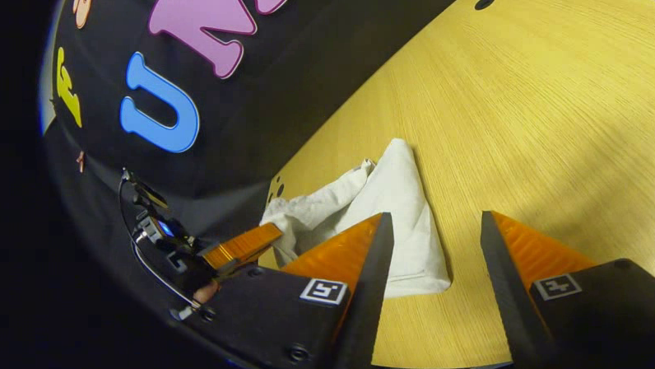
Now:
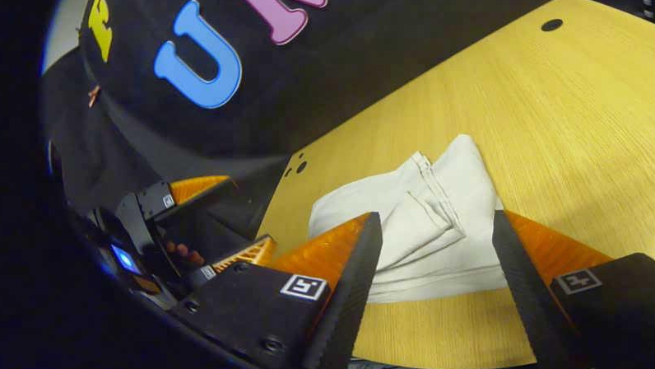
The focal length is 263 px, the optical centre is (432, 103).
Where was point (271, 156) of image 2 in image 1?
[252, 184]
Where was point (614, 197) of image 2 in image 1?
[565, 176]
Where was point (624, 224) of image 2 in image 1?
[581, 208]
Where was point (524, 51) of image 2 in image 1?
[459, 34]
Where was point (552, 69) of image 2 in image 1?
[486, 49]
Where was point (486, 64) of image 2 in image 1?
[424, 56]
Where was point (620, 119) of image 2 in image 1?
[561, 89]
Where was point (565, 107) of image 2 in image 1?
[502, 86]
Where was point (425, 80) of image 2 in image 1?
[372, 83]
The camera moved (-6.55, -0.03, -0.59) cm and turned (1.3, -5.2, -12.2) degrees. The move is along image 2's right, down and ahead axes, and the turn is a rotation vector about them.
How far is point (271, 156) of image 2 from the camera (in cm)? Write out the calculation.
Match in image 1: (252, 184)
Lens distortion: too large to triangulate
Estimated depth ≈ 85.8 cm
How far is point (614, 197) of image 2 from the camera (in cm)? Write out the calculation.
Match in image 1: (565, 176)
Lens distortion: too large to triangulate
Estimated depth ≈ 21.5 cm
